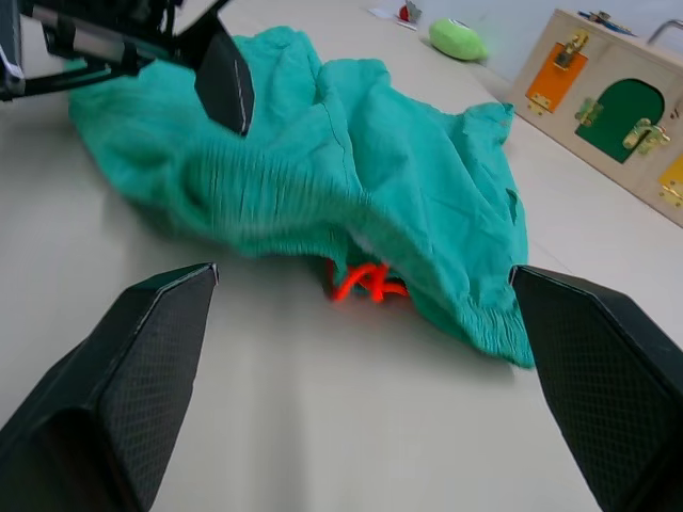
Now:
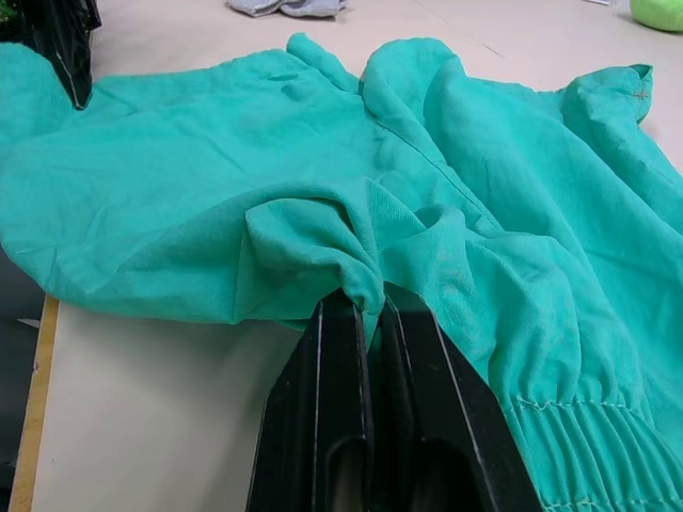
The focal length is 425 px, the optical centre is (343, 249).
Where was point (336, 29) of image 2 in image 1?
hidden
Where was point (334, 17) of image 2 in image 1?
hidden
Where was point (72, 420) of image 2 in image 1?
out of view
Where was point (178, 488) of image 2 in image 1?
out of view
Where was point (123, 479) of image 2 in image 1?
out of view
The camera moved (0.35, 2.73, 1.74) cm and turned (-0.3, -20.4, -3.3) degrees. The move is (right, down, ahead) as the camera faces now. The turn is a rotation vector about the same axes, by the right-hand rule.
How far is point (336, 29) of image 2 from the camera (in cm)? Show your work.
In image 1: hidden, so can't triangulate
Depth by eye: about 41.7 cm
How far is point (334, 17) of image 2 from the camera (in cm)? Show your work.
In image 1: hidden, so can't triangulate
Depth by eye: about 44.3 cm
